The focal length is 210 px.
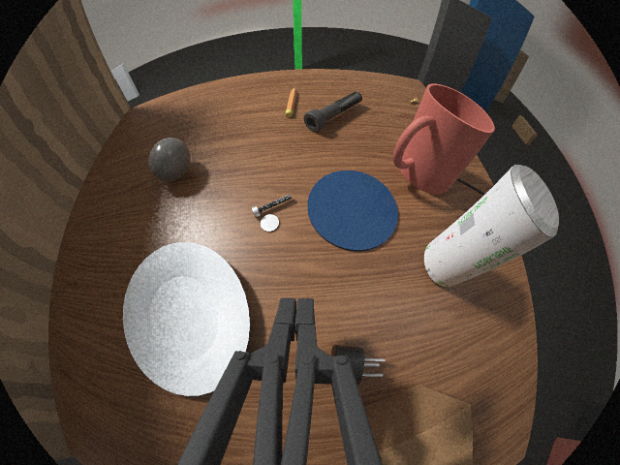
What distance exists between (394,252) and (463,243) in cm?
7.7

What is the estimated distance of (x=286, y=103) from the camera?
30.7 centimetres

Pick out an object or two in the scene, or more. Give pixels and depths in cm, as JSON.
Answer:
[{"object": "mug", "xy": [442, 139], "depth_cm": 16.6}, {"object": "plug", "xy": [356, 360], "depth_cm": 13.3}, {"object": "plate", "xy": [185, 318], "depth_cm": 16.6}, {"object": "can", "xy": [494, 229], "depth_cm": 9.9}, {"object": "box", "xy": [421, 426], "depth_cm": 7.9}, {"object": "coaster", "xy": [353, 210], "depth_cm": 21.5}]

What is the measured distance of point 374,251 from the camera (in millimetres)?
201

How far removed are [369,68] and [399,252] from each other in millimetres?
2348

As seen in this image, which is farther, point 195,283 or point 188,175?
point 188,175

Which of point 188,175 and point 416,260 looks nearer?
point 416,260

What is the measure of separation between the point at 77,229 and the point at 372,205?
18.41 inches

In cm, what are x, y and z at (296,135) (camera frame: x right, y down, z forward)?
(-1.8, -13.3, 27.0)

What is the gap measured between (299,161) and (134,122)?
1.389 ft

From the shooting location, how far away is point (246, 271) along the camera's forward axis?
0.628 feet

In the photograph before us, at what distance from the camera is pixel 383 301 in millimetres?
181

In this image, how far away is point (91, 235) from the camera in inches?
8.00

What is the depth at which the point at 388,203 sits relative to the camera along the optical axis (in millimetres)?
220

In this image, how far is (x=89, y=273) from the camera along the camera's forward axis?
17.9 centimetres

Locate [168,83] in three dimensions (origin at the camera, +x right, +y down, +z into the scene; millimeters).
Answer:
(-1698, -1779, 1707)

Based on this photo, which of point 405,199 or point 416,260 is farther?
point 405,199

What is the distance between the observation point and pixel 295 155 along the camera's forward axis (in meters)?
0.253
